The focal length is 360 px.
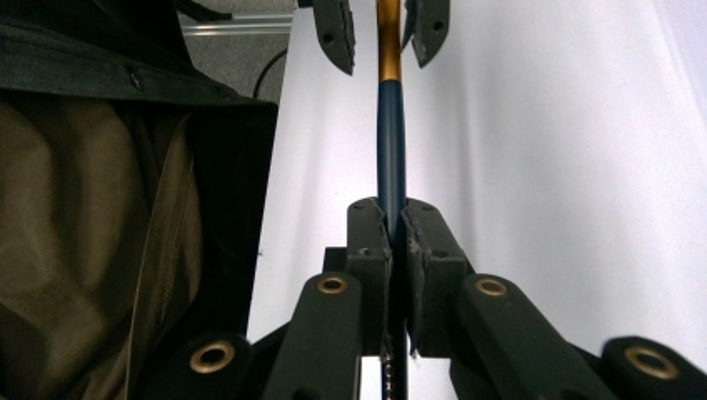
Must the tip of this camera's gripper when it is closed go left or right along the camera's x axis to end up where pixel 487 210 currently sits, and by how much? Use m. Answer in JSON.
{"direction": "right", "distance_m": 0.070}

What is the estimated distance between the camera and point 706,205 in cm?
20.1

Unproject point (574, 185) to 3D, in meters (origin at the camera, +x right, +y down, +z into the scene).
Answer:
(0.131, -0.008, 0.213)

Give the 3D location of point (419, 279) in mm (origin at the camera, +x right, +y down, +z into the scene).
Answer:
(14, 17, 76)

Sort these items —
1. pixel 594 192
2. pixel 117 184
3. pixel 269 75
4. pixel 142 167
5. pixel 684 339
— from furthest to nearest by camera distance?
pixel 269 75
pixel 142 167
pixel 117 184
pixel 594 192
pixel 684 339

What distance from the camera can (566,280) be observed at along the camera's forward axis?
0.193 meters

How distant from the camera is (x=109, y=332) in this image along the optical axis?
0.855 ft

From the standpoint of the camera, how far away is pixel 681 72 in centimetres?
23.6

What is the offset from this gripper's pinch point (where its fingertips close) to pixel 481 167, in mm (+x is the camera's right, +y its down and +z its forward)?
(70, -27, 111)

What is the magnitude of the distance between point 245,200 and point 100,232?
120mm

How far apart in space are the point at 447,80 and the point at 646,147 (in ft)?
0.417

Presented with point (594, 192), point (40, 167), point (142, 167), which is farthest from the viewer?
point (142, 167)

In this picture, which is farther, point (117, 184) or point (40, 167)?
point (117, 184)

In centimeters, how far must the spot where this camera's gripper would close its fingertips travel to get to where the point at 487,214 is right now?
12.1

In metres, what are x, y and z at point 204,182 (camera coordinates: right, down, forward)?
(-0.146, -0.017, 0.355)

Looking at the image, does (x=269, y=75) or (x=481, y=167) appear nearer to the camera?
(x=481, y=167)

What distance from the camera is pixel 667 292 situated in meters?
0.186

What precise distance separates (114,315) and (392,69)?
0.275m

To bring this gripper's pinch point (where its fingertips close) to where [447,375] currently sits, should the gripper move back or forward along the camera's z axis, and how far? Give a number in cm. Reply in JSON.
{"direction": "forward", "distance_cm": 6.9}

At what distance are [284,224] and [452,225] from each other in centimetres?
10.0

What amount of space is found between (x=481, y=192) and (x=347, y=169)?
0.272ft

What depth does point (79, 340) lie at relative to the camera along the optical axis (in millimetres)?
250

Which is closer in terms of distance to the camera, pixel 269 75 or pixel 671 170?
pixel 671 170

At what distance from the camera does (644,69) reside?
23.9 cm

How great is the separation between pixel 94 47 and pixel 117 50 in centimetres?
1.9

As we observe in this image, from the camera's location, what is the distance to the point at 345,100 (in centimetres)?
25.2

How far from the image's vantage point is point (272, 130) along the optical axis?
14.83 inches
